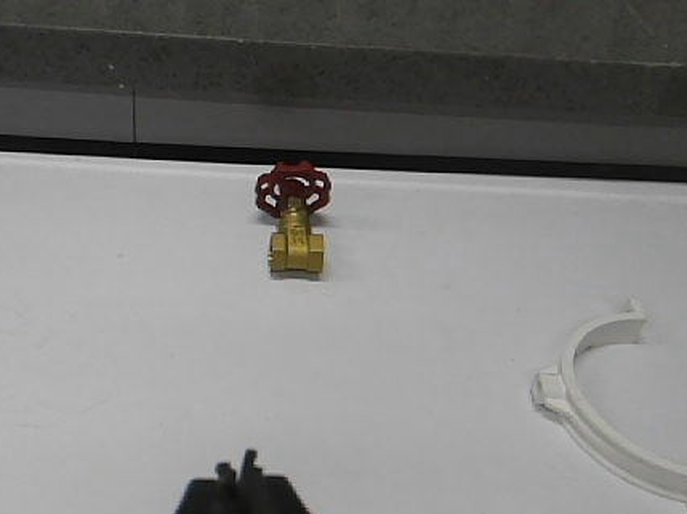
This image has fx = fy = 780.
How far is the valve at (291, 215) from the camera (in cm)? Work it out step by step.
True span ~ 7.6 cm
Opposite edges: (289, 273), (294, 163)
Apparent span = sqrt((294 - 289)**2 + (273 - 163)**2) = 110 px
Distance from the camera = focal length * true span / apparent span = 780 * 7.6 / 110 = 53.9 cm
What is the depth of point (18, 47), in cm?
53.7
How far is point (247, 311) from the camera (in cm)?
48.5
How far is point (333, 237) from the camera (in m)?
0.543
